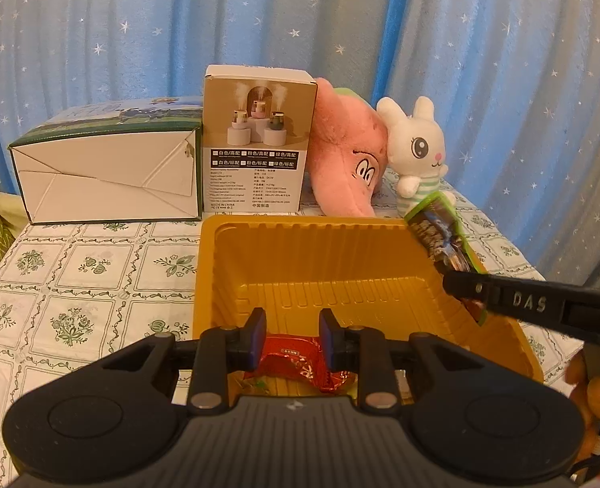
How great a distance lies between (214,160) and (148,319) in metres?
0.206

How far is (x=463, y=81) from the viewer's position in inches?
21.17

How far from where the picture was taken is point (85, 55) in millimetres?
478

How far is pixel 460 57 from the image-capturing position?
46.3cm

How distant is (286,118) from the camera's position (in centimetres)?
33.7

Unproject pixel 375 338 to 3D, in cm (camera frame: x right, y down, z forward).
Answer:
(2.5, 3.1, 9.3)

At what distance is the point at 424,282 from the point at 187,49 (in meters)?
0.668

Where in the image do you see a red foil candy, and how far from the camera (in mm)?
[297, 357], 211 mm

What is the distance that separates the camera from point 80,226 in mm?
322

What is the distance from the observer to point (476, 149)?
649 millimetres

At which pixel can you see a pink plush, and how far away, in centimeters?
[346, 157], 39.1 centimeters

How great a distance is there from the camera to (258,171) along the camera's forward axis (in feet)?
1.222

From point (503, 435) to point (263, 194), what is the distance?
0.379 metres

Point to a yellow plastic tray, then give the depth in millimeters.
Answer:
[302,233], 276 millimeters

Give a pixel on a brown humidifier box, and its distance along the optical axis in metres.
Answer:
(258, 148), 0.352 metres

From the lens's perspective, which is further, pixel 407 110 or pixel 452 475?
pixel 407 110

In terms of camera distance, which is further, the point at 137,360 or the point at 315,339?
the point at 315,339

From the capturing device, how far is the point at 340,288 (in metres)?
0.308

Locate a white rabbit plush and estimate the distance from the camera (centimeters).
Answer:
(417, 148), 37.3 centimeters

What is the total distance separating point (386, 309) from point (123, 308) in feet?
0.861

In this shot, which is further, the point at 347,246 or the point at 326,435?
the point at 347,246

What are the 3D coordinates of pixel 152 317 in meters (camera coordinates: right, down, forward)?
(-0.137, 0.069, 0.248)
